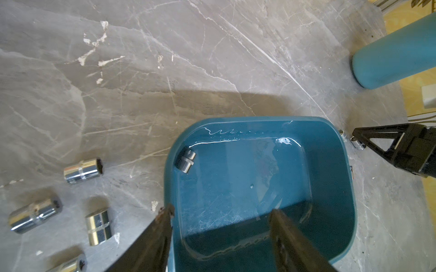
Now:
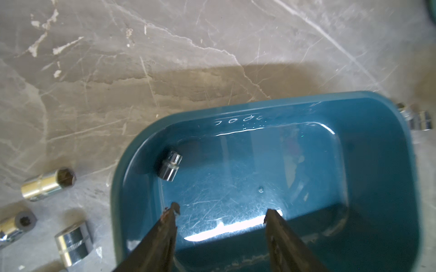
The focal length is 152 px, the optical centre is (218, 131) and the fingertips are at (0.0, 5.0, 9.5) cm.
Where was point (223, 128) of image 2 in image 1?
[227, 136]
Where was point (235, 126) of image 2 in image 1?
[235, 135]
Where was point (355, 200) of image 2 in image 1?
[316, 198]
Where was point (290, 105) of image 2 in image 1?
[273, 121]
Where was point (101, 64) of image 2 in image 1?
[136, 78]
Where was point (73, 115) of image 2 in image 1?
[108, 115]
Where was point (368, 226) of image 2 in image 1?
[325, 214]
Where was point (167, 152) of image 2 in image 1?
[185, 151]
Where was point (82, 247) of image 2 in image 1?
[108, 229]
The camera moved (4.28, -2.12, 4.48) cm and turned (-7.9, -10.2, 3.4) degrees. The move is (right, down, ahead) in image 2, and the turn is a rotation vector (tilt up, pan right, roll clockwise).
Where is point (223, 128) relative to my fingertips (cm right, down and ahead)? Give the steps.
Match in image 1: (227, 136)
Lens distortion: small
Without the rotation = (227, 136) rotated by (7.9, 10.2, -3.4) degrees = (255, 113)
Disparity in x = 255 - 223 = 32 px
Pixels from centre = 255 - 218 = 37 px
Depth = (focal length * move right - pixels from centre * move ahead) / disparity = (152 * 4.28 - 37 * 4.48) / 32 = (650.56 - 165.76) / 32 = 484.8 / 32 = 15.2 cm
Right of the camera = (x - centre x) * depth / focal length = (223 - 218) * 15.2 / 152 = 0.5 cm
Down from the camera = (y - centre y) * depth / focal length = (128 - 131) * 15.2 / 152 = -0.3 cm
Offset = (right, down, depth) - fingertips = (0.5, -0.3, 15.2) - (0.0, 5.0, 9.5) = (0.5, -5.3, 5.7) cm
Between the fingers? no
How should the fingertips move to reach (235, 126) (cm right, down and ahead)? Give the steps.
Match in image 1: (235, 135)
Lens distortion: small
Without the rotation = (235, 135) rotated by (7.9, 10.2, -3.4) degrees = (263, 112)
Disparity in x = 263 - 235 = 28 px
Pixels from centre = 263 - 218 = 45 px
Depth = (focal length * move right - pixels from centre * move ahead) / disparity = (152 * 4.28 - 45 * 4.48) / 28 = (650.56 - 201.6) / 28 = 448.96 / 28 = 16.0 cm
Right of the camera = (x - centre x) * depth / focal length = (235 - 218) * 16.0 / 152 = 1.8 cm
Down from the camera = (y - centre y) * depth / focal length = (126 - 131) * 16.0 / 152 = -0.5 cm
Offset = (right, down, depth) - fingertips = (1.8, -0.5, 16.0) - (0.0, 5.0, 9.5) = (1.8, -5.5, 6.5) cm
Between the fingers? no
